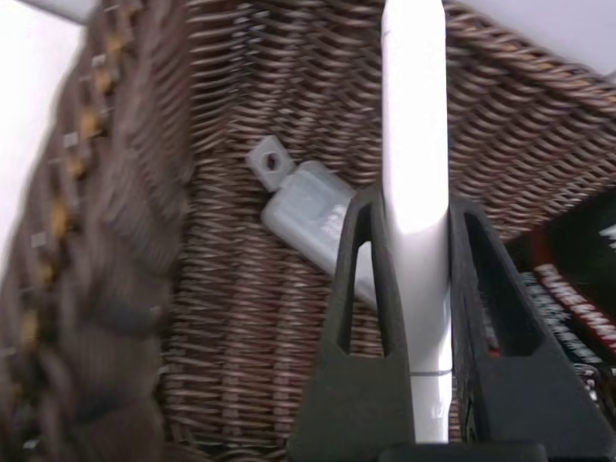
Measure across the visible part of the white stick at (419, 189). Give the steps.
True span ≈ 2.1 cm
Endpoints: (385, 190), (448, 189)
Span in pixels = √((448 - 385)² + (190 - 189)²) = 63 px
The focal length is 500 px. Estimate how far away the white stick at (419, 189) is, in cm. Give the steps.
Distance = focal length · true span / span in pixels = 500 · 2.1 / 63 = 16.7 cm
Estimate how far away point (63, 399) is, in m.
0.093
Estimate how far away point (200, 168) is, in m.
0.218
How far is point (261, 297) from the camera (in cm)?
21.4
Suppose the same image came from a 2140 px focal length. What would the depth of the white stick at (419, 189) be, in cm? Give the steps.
Distance = focal length · true span / span in pixels = 2140 · 2.1 / 63 = 71.3 cm
